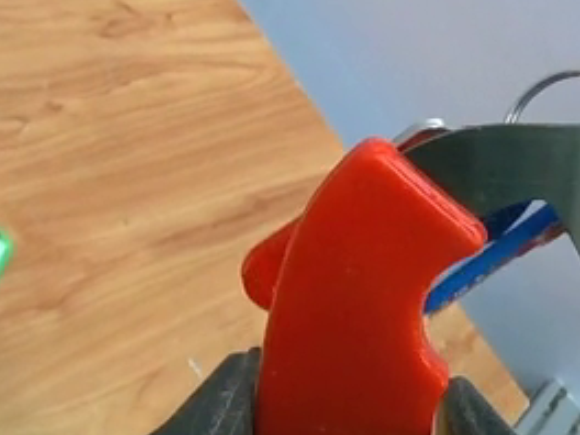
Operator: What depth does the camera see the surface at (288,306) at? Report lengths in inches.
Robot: I'd say 4.4 inches.
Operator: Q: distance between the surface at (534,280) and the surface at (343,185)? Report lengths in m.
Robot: 0.692 meters
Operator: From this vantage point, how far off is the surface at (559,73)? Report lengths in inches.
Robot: The surface at (559,73) sits about 27.3 inches away.
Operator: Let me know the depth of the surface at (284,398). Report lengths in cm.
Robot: The depth is 11.9 centimeters.
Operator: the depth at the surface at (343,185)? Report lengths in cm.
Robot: 10.4 centimeters or so.
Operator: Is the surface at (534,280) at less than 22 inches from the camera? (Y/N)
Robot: N.
